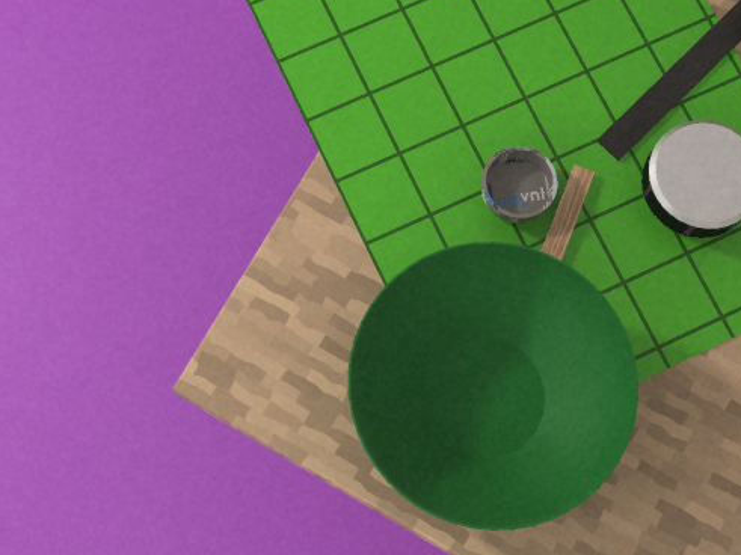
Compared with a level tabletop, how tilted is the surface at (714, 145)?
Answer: 0°
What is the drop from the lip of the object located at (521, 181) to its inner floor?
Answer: 1.7 cm
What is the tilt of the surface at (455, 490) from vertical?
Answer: 46°
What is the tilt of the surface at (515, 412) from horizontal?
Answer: 0°
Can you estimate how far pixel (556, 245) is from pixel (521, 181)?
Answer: 5.6 cm
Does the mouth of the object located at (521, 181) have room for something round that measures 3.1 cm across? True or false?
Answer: true
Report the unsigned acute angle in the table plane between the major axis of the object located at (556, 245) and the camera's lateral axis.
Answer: 68°
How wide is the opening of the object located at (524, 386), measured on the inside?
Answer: 19.5 cm
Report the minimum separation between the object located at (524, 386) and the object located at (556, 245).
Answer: 3.7 cm
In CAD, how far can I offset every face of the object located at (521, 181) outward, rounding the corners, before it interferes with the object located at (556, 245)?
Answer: 0.6 cm
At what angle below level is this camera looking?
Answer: 76°
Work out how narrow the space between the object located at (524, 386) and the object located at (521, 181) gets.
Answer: 5.0 cm
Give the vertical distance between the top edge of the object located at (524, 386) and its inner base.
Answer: 6.4 cm
